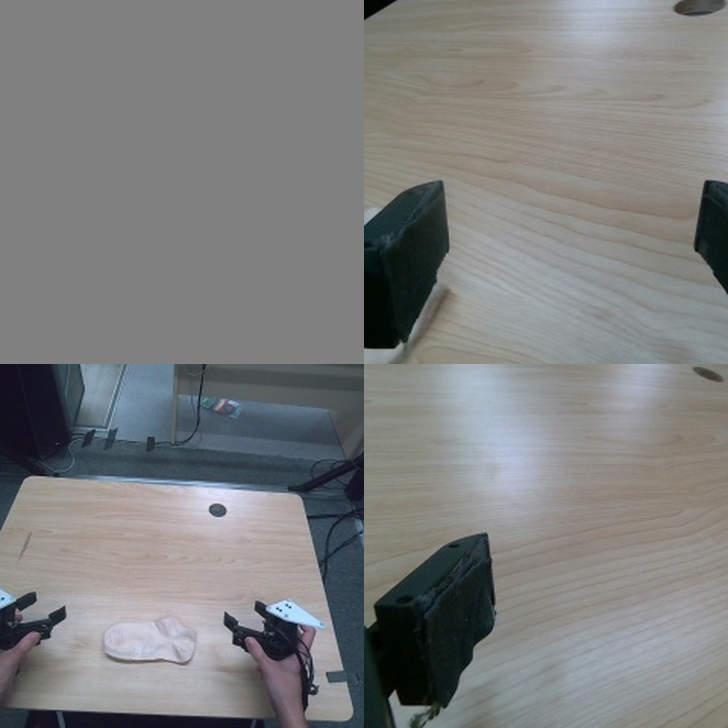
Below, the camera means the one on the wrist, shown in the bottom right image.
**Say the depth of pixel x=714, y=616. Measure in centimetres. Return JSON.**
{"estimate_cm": 16.4}

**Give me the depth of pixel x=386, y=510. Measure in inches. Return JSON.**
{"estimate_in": 7.3}

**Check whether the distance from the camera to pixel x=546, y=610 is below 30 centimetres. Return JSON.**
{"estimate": true}

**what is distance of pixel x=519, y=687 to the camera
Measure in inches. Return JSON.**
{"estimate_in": 5.2}

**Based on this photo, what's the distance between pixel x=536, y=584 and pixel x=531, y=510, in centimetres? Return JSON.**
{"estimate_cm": 5.4}

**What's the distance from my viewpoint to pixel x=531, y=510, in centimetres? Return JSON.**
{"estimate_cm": 20.1}

